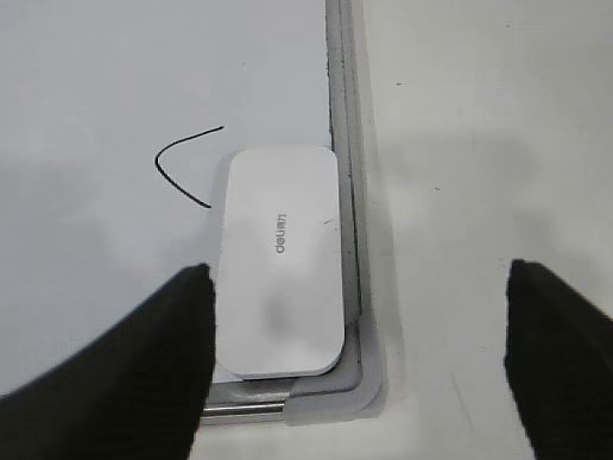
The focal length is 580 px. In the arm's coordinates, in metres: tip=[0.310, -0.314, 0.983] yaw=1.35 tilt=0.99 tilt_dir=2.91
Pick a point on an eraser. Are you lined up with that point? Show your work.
Eraser: at (280, 260)
Going straight down, the gripper lands at: (343, 441)
Error right in the picture: about -0.032 m
Error up in the picture: about 0.078 m
Picture right, in the arm's axes = (cos(yaw), sin(yaw)) = (cos(1.35), sin(1.35)) = (0.219, 0.976)
Picture up, in the arm's axes = (-sin(yaw), cos(yaw)) = (-0.976, 0.219)
Move = error right * picture right + error up * picture up = -0.032 * (0.219, 0.976) + 0.078 * (-0.976, 0.219) = (-0.083, -0.014) m
New position = tip + move = (0.310, -0.314) + (-0.083, -0.014) = (0.227, -0.328) m
Length of the move = sqrt((-0.083)^2 + (-0.014)^2) = 0.084 m
Lined up (within 0.02 m)? 0.084 >= 0.02, so no
